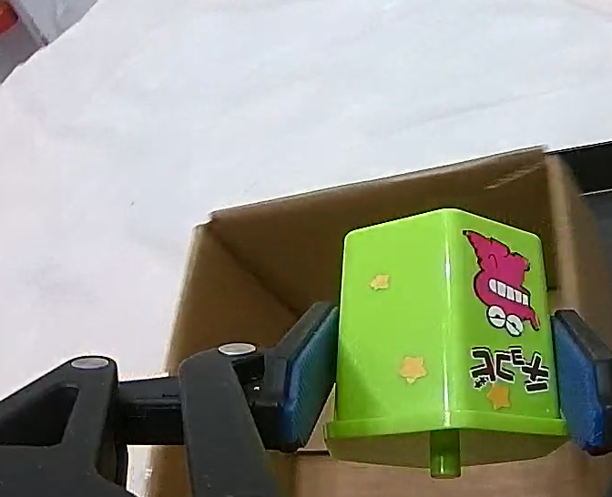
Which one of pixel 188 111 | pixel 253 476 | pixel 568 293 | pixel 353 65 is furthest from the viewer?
pixel 188 111

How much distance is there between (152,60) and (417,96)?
27.7 centimetres

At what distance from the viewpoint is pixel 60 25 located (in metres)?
1.445

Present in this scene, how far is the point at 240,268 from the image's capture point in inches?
11.82

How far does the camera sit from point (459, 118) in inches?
15.24

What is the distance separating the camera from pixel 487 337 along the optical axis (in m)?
0.123

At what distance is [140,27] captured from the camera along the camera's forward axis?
62.8 cm

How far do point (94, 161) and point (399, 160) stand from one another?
26.9 cm

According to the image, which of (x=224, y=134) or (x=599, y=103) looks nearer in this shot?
(x=599, y=103)

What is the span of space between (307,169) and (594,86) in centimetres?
18.1

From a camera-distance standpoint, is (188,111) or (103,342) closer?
(103,342)

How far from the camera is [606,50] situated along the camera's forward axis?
362mm

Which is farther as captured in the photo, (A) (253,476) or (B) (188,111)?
(B) (188,111)

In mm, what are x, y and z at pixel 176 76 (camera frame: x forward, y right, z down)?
(547, -111, -139)

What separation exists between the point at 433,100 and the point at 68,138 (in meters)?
0.335

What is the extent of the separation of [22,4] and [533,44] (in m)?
1.458

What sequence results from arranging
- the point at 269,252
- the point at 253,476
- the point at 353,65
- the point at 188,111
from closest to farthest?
the point at 253,476 < the point at 269,252 < the point at 353,65 < the point at 188,111

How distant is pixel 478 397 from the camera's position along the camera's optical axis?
11.6 cm

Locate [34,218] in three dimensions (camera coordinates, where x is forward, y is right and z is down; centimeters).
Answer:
(52.6, -22.5, -1.9)

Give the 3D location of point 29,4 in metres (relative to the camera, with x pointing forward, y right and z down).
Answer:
(1.497, -0.705, -0.563)

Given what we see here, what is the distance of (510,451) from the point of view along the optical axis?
0.125m

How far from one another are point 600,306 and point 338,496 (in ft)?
0.488

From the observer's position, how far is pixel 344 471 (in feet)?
0.969
